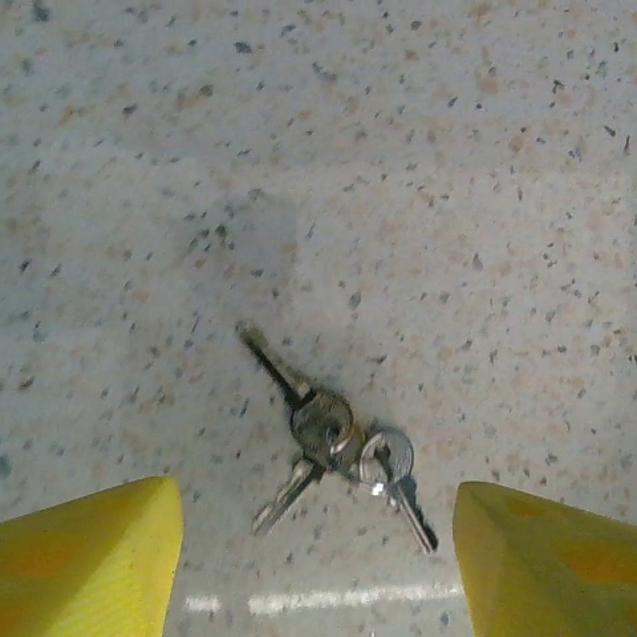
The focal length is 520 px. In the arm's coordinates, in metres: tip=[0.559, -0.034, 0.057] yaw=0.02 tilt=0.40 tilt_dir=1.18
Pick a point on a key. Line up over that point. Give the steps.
Key: at (307, 471)
Spot straight below the gripper: (291, 436)
Offset right in the picture ≈ 0.004 m
Offset up in the picture ≈ -0.010 m
Picture right, in the arm's axes = (cos(yaw), sin(yaw)) = (cos(0.02), sin(0.02)) = (1.000, 0.020)
Picture up, in the arm's axes = (-sin(yaw), cos(yaw)) = (-0.020, 1.000)
Move = offset right * picture right + offset up * picture up = 0.004 * (1.000, 0.020) + (-0.010) * (-0.020, 1.000) = (0.004, -0.010) m
Goal = tip + move = (0.559, -0.034) + (0.004, -0.010) = (0.563, -0.044) m
Length of the move = sqrt(0.004^2 + (-0.010)^2) = 0.011 m
Lined up before moving (within 0.02 m)? 0.011 < 0.02, so yes
